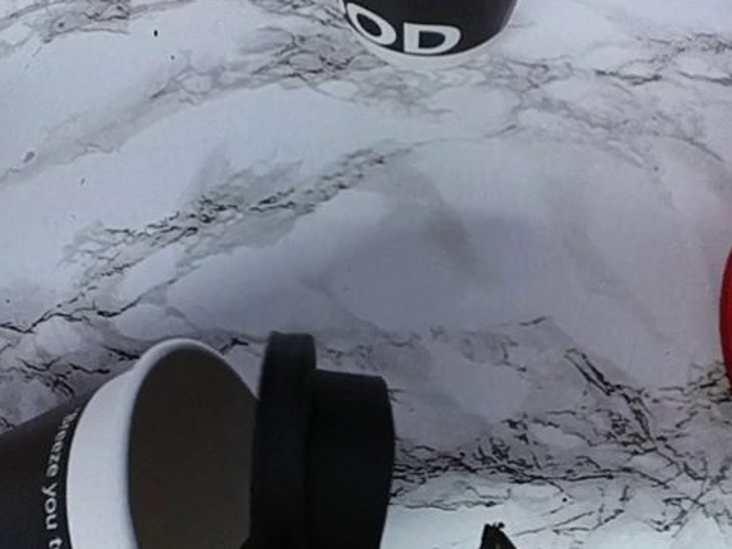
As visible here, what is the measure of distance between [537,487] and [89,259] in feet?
0.57

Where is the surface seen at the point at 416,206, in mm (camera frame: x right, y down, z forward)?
(17, -23, 172)

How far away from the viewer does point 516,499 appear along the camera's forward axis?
152mm

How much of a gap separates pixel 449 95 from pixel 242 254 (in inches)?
3.61

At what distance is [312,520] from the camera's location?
69mm

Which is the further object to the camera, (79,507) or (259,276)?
(259,276)

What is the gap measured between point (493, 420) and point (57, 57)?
0.758 feet

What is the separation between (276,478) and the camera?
0.223ft

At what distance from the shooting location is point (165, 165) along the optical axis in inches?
7.04

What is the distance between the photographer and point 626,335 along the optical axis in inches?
6.31

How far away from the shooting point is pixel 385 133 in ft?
0.58

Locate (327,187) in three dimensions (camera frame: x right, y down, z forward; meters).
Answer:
(-0.013, -0.029, 0.174)

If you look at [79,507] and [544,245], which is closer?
[79,507]

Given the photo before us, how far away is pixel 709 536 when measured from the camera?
0.473ft

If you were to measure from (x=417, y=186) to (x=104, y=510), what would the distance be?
13.5 cm

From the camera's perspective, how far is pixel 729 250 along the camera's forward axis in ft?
0.54

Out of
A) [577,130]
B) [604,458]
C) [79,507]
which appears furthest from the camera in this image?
[577,130]

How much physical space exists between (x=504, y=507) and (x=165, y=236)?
0.14 metres

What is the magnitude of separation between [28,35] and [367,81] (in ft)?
0.55

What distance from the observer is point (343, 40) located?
0.611 feet

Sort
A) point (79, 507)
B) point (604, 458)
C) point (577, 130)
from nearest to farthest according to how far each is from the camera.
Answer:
1. point (79, 507)
2. point (604, 458)
3. point (577, 130)

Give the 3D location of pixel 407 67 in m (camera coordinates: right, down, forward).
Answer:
(0.015, -0.075, 0.181)
